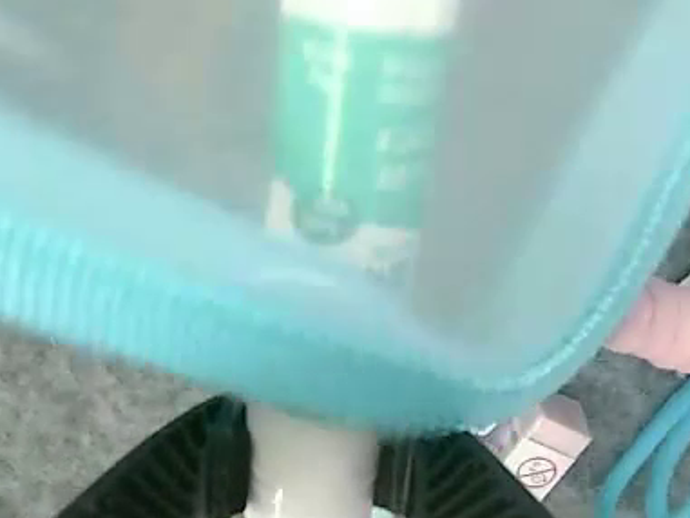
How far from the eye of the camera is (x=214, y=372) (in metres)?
0.100

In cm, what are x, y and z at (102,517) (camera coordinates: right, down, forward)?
(-2.9, 3.1, 9.7)

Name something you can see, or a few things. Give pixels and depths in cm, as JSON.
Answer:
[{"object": "glue stick", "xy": [306, 493], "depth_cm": 11.9}]

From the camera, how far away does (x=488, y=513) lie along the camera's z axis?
101mm

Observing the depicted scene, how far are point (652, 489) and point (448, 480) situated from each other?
5.43 inches

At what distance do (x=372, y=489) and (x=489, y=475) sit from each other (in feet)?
0.076

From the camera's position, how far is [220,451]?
0.114 metres

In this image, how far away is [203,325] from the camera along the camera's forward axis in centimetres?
9.7

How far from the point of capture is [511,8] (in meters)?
0.154

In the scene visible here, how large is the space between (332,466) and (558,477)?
0.104 m

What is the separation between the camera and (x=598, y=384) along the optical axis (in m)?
0.209

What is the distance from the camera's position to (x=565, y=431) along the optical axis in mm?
198

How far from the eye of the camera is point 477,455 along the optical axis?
0.368ft

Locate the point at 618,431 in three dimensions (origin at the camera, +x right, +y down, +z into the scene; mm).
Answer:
(73, 46, 215)
